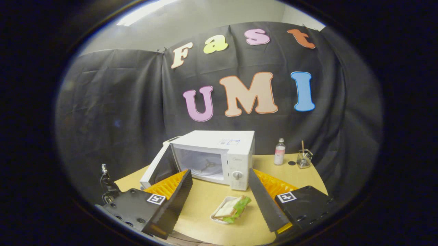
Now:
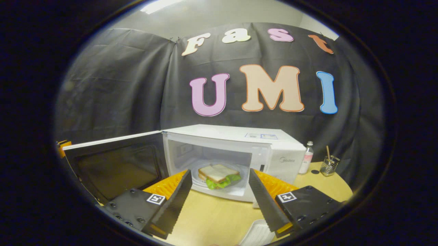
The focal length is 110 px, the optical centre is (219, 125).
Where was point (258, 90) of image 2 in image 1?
[236, 98]
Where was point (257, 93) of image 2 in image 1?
[235, 101]
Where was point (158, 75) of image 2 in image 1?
[155, 90]
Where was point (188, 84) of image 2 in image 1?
[182, 96]
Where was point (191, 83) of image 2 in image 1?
[184, 95]
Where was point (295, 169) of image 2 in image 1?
[244, 164]
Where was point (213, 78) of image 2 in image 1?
[200, 90]
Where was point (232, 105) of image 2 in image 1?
[218, 111]
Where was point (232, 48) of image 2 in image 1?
[213, 58]
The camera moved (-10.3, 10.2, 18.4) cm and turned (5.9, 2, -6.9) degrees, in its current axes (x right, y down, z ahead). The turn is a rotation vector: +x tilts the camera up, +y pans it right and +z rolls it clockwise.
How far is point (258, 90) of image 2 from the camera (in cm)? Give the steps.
Match in image 1: (236, 98)
Lens distortion: too large to triangulate
Estimated depth ≈ 55.2 cm
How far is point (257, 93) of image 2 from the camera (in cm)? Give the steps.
Match in image 1: (235, 101)
Lens distortion: too large to triangulate
Estimated depth ≈ 55.9 cm
